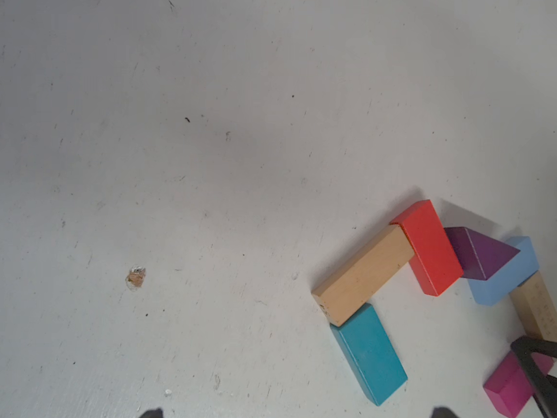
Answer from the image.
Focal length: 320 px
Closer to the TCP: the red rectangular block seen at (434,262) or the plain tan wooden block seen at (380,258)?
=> plain tan wooden block
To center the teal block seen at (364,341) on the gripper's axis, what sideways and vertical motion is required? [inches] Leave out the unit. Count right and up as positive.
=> +2.4, -3.0
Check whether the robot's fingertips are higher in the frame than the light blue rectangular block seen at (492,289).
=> no
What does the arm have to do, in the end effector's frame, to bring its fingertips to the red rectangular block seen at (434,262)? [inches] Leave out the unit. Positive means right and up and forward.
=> +4.7, -1.7, +5.4
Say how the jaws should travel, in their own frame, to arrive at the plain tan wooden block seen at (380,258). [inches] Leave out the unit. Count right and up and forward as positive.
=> +2.9, -1.3, +5.0
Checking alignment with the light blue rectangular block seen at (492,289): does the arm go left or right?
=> right
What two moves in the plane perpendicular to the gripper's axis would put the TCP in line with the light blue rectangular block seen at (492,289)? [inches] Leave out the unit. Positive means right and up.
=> +6.8, -2.7
